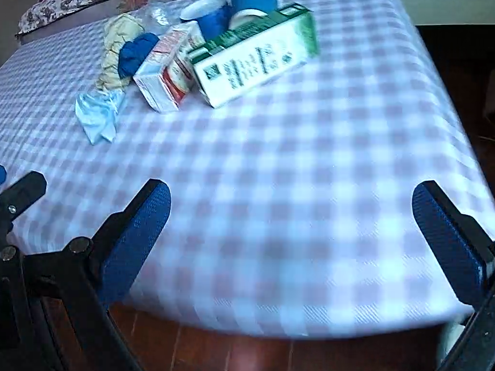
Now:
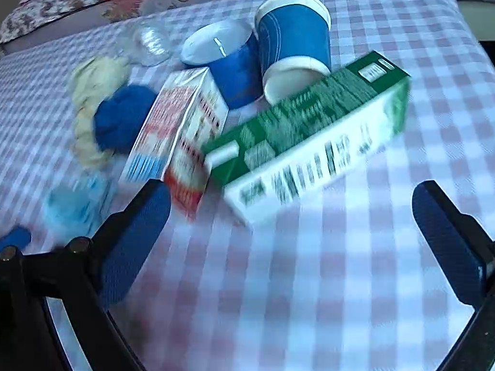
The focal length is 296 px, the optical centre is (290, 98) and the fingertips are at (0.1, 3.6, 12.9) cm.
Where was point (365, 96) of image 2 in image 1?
[281, 21]
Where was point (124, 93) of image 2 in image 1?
[141, 37]
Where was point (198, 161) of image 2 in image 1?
[186, 73]
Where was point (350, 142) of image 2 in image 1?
[273, 50]
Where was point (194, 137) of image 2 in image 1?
[184, 59]
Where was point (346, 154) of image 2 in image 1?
[273, 60]
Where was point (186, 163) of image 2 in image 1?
[177, 70]
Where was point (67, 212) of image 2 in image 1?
[93, 108]
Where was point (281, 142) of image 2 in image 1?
[230, 44]
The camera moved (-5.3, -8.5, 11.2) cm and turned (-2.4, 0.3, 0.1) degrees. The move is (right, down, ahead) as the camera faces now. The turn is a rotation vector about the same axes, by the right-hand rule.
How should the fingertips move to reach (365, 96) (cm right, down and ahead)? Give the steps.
In image 1: (281, 21)
Lens distortion: small
Without the rotation = (281, 21) rotated by (2.4, -0.3, -0.1) degrees = (279, 8)
Parallax in y = 8 - 96 = -88 px
Pixels from centre = 8 - 98 = -90 px
Depth = (focal length * move down - pixels from centre * move ahead) / parallax = (296 * (-8.5) - (-90) * 11.2) / (-88) = (-2516 - (-1008)) / (-88) = -1508 / (-88) = 17.1 cm
Right of the camera = (x - centre x) * depth / focal length = (365 - 290) * 17.1 / 296 = 4.3 cm
Down from the camera = (y - centre y) * depth / focal length = (96 - 98) * 17.1 / 296 = -0.1 cm
From the fingertips = (right, down, depth) - fingertips = (4.3, -0.1, 17.1) - (0.1, 3.6, 12.9) = (4.2, -3.7, 4.2) cm
Between the fingers? no
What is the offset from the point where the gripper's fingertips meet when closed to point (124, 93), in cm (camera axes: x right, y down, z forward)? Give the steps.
In image 1: (141, 37)
Lens distortion: too large to triangulate
Estimated depth: about 21.0 cm
Right of the camera: about -13.2 cm
Down from the camera: about -0.4 cm
From the fingertips = (right, down, depth) - fingertips = (-13.2, -0.4, 21.0) - (0.1, 3.6, 12.9) = (-13.3, -4.0, 8.1) cm
Between the fingers? no
